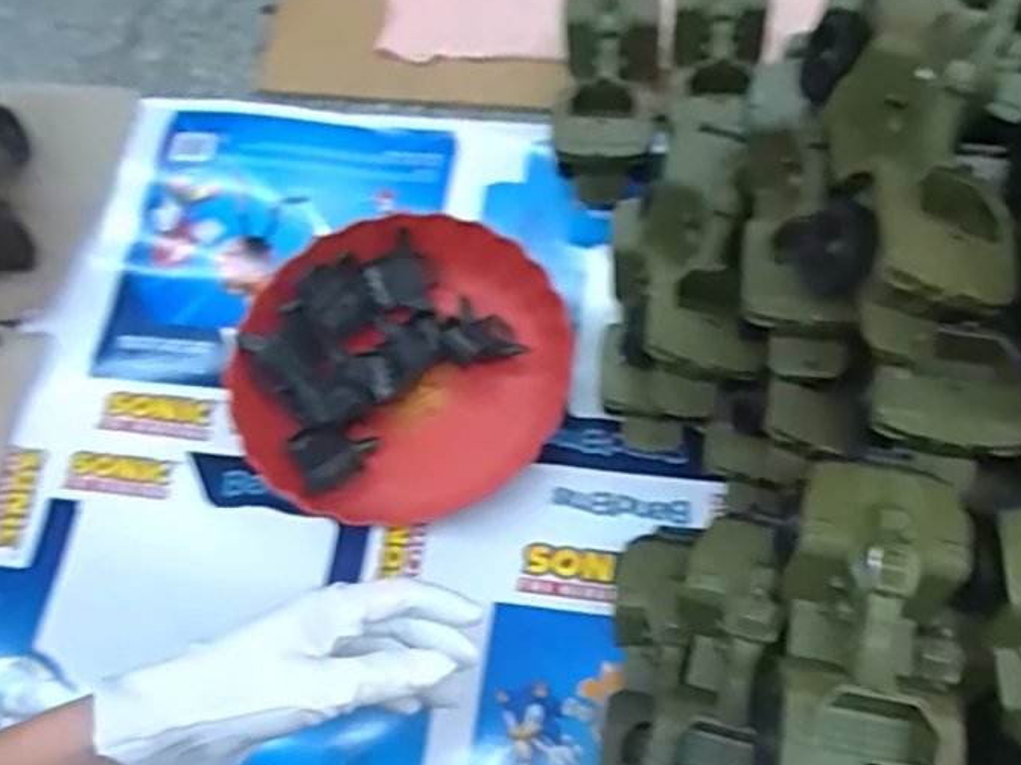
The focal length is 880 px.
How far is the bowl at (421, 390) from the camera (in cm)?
64.8
